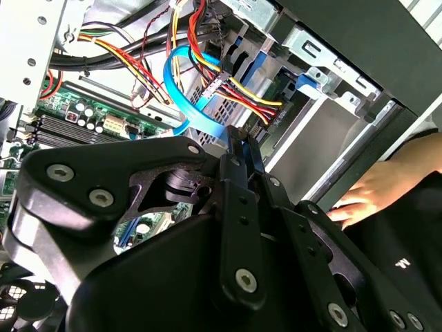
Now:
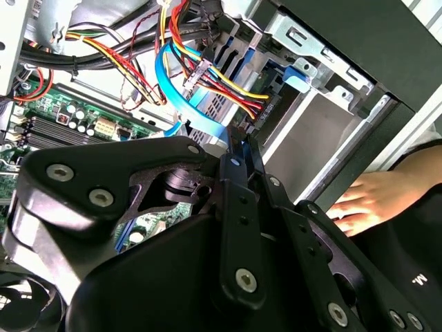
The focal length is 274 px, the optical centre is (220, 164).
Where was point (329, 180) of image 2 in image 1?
[334, 179]
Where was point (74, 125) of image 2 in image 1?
[83, 123]
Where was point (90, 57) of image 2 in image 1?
[101, 57]
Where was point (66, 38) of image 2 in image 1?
[78, 39]
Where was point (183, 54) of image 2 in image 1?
[201, 64]
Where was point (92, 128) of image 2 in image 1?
[101, 125]
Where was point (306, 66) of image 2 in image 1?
[318, 74]
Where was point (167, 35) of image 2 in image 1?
[178, 37]
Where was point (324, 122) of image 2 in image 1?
[330, 121]
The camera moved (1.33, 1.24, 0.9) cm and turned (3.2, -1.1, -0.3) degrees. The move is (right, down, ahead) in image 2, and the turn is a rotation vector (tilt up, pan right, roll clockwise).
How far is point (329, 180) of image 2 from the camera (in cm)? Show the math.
Same point in image 1: (334, 179)
Lens distortion: small
Corrected for the turn = (334, 179) rotated by (-3.2, 1.1, 0.3) degrees = (341, 195)
Disparity in y = 195 - 180 = 15 px
Pixels from centre = 195 - 164 = 31 px
Depth = (focal length · move down - pixels from centre · move ahead) / disparity = (274 · 1.24 - 31 · 0.9) / 15 = (339.76 - 27.9) / 15 = 311.86 / 15 = 20.8 cm
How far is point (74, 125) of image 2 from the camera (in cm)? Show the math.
Same point in image 1: (83, 123)
Lens distortion: small
Corrected for the turn = (83, 123) rotated by (-3.2, 1.1, 0.3) degrees = (91, 138)
Disparity in x = 91 - 74 = 17 px
Pixels from centre = 91 - 220 = -129 px
Depth = (focal length · move right - pixels from centre · move ahead) / disparity = (274 · 1.33 - (-129) · 0.9) / 17 = (364.42 - (-116.1)) / 17 = 480.52 / 17 = 28.3 cm
